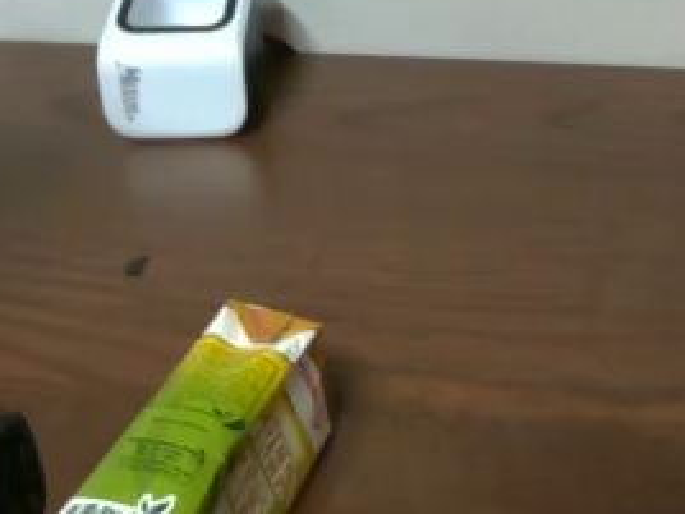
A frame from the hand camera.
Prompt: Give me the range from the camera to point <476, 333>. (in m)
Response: 0.362 meters

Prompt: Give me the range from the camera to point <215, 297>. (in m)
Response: 0.397 meters

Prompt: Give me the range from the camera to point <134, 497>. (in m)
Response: 0.235 meters

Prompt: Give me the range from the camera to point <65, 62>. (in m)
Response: 0.640 meters

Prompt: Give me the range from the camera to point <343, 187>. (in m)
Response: 0.466 meters

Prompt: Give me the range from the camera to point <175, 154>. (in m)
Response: 0.513 meters

